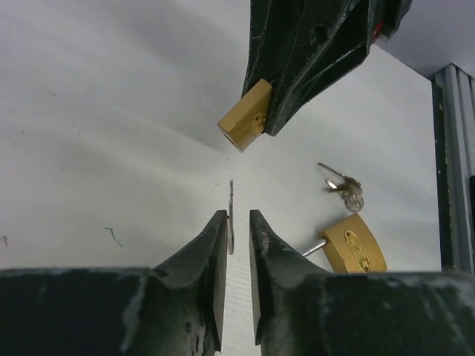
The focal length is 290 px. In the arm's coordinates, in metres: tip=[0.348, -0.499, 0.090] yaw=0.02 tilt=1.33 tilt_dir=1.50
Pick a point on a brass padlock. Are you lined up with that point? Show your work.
Brass padlock: pixel (350, 246)
Going straight down, the gripper lands at: (202, 243)
Offset right in the image ≈ 0.123 m
Offset up in the image ≈ 0.004 m
Image right, in the arm's axes = (cos(yaw), sin(yaw)) = (cos(0.02), sin(0.02)) = (1.000, 0.020)
Image up, in the arm's axes = (-sin(yaw), cos(yaw)) = (-0.020, 1.000)
Move = offset right × image right + offset up × image up = 0.123 × (1.000, 0.020) + 0.004 × (-0.020, 1.000) = (0.123, 0.006) m
New position = tip + move = (0.348, -0.499) + (0.123, 0.006) = (0.471, -0.493) m
Distance to move = √(0.123² + 0.006²) = 0.123 m
Lined up (within 0.02 m)? 0.123 ≥ 0.02, so no
